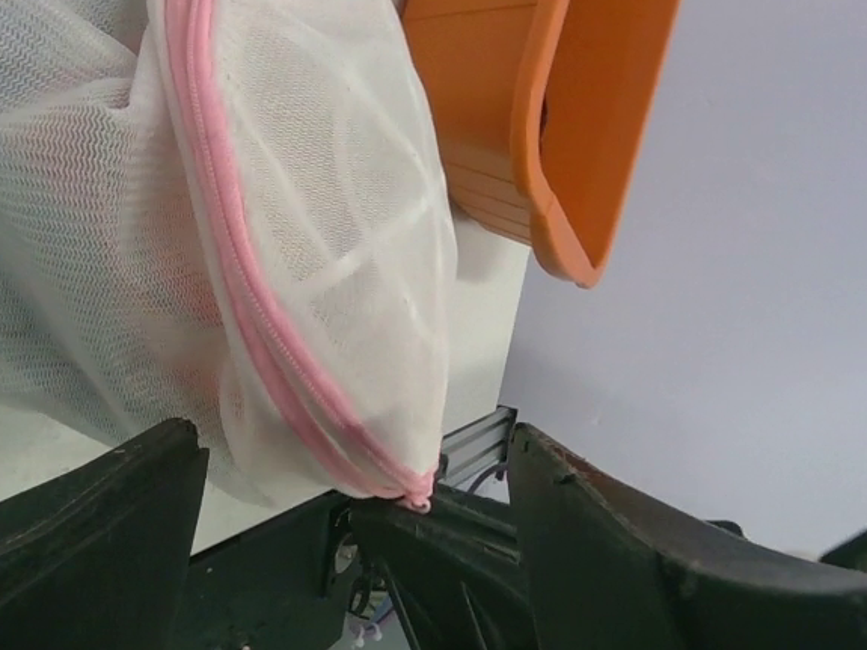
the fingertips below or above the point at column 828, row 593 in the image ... above
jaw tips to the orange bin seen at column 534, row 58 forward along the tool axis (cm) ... 21
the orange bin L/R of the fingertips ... right
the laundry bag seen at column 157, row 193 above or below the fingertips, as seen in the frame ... above
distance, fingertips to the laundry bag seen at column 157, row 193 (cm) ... 7
